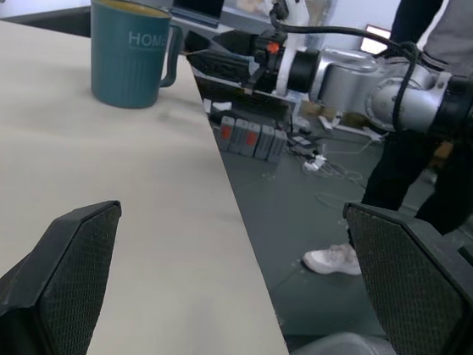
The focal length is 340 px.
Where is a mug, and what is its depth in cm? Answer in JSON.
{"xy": [128, 52], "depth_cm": 34.8}
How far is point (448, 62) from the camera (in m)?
0.88
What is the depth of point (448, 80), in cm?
30.6
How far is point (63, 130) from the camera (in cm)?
31.2
